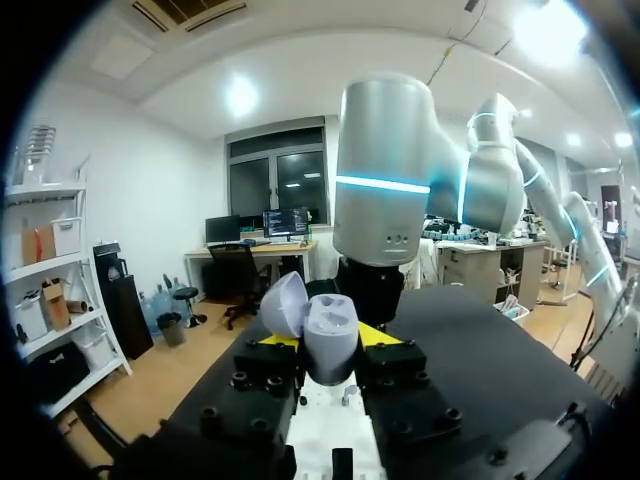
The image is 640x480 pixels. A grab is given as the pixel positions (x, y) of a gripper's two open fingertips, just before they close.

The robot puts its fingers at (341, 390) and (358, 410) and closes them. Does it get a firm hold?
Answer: Yes

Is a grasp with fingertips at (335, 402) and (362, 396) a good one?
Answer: Yes

